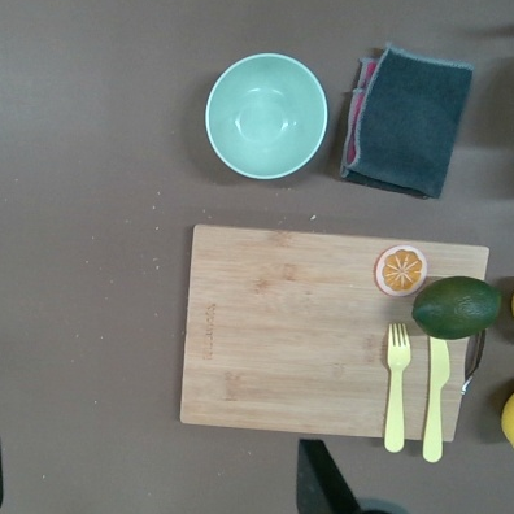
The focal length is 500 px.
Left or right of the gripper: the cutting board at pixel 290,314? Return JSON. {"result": "right"}
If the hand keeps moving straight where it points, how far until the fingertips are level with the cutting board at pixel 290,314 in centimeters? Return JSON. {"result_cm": 41}
